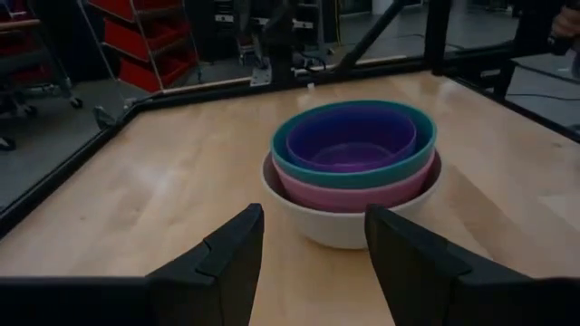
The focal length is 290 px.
Q1. Depth check: is pixel <61, 81> in front of pixel <318, 42> from the camera's point of view? Return a boolean.
A1. false

Q2. Depth check: is pixel <457, 219> in front of pixel <388, 90> from the camera's point of view? Return a boolean.
A2. true

Q3. Depth check: is pixel <420, 169> in front of pixel <226, 141> from the camera's point of view? Return a boolean.
A3. true

Q4. I'd like to know the distance between pixel <226, 141> and pixel <420, 169>. Answer in a sentence.
A4. distance from pixel <226, 141> to pixel <420, 169> is roughly 35.5 cm

Q5. How far does the camera sit from pixel <264, 18>? Answer in a sentence.
A5. The estimated depth of pixel <264, 18> from the camera is 50.5 cm.

Q6. Straight-line distance, pixel <457, 219> to pixel <318, 42>? Answer in a sentence.
A6. The actual distance between pixel <457, 219> and pixel <318, 42> is close to 37.6 cm.

Q7. distance pixel <264, 18> and pixel <388, 90>
Answer in a sentence.
A7. Pixel <388, 90> lies at a distance from pixel <264, 18> of about 29.4 cm.

